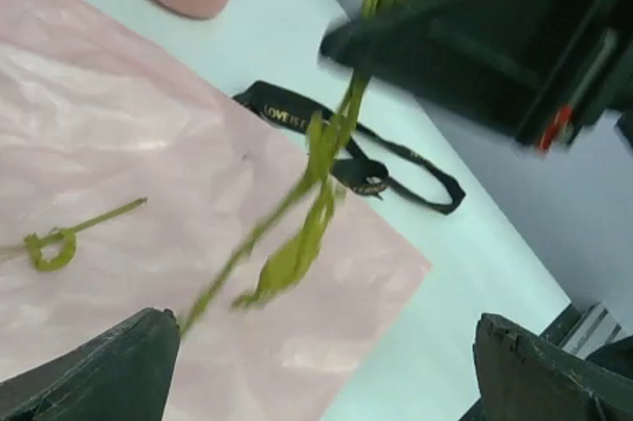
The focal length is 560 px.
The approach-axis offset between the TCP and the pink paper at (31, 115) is 29.6 cm.
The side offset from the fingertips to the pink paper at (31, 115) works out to 24.2 cm left.
